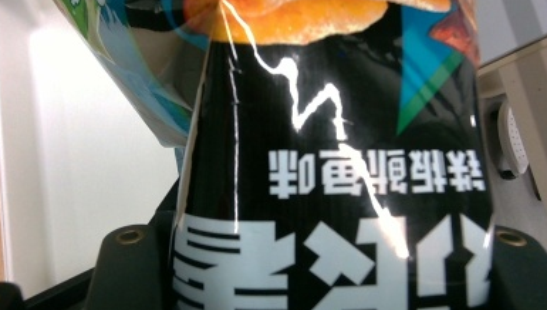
(1) is the camera less than 3m away from the point at (x=509, y=114)
Solution: Yes
(2) Please tell me the depth of the point at (x=74, y=229) as seen from the camera. Tell me briefly.
Solution: The depth of the point at (x=74, y=229) is 0.24m.
(3) Which is closest to the camera between the point at (x=87, y=140) and the point at (x=502, y=201)? Answer in a sentence.
Solution: Comparing the point at (x=87, y=140) with the point at (x=502, y=201), the nearer to the camera is the point at (x=87, y=140).
(4) How much is the distance from the point at (x=87, y=140) to the point at (x=502, y=201)? Answer in a sentence.
Solution: The Euclidean distance from the point at (x=87, y=140) to the point at (x=502, y=201) measures 1.85m.
